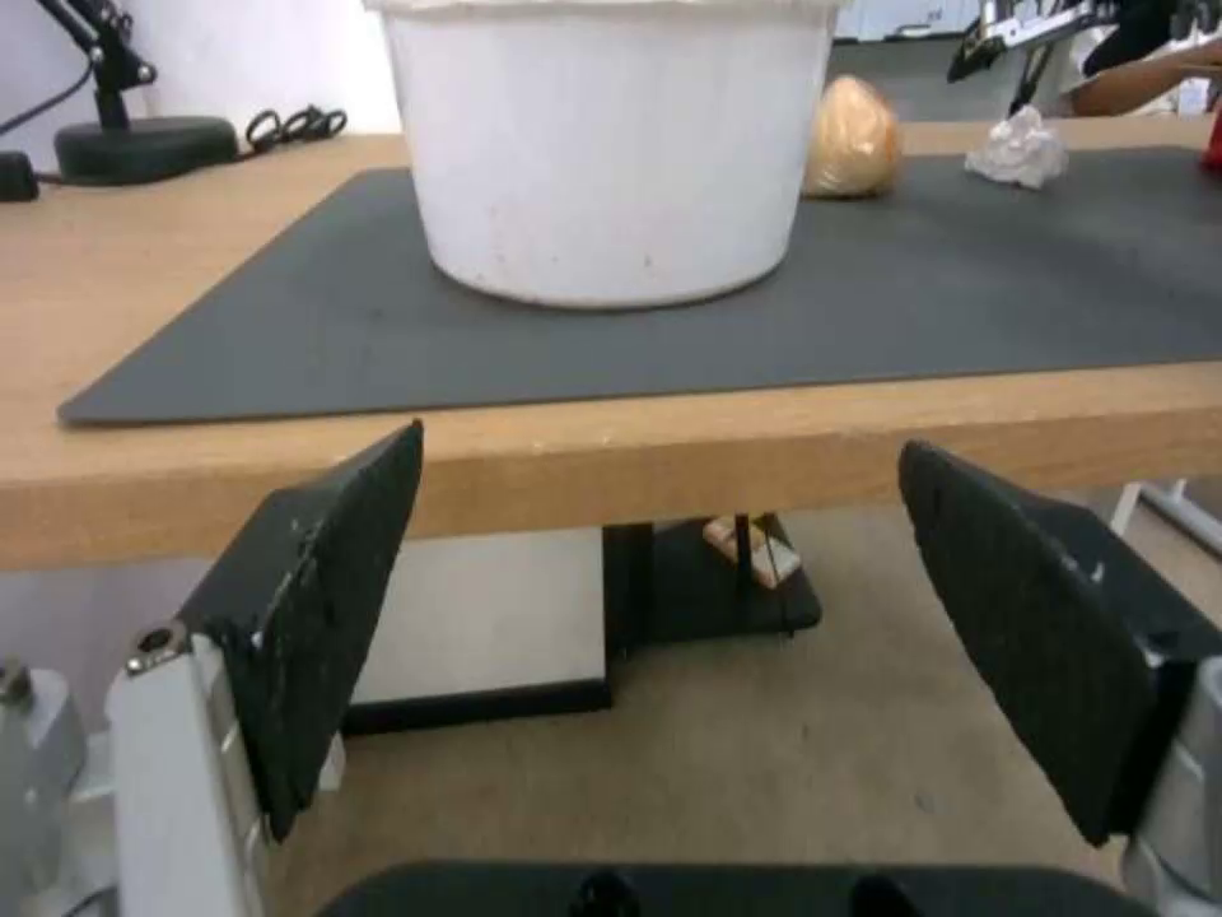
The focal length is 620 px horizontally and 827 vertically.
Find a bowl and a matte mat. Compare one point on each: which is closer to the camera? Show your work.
Bowl: pixel (611, 140), depth ≈ 23.3 cm
Matte mat: pixel (892, 307), depth ≈ 28.4 cm
Depths: 23.3 < 28.4
Closer: bowl
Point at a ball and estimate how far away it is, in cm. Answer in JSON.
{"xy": [854, 136], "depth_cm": 41.4}
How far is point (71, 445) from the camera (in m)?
0.204
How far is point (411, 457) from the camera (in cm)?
13.0
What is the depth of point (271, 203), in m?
0.461
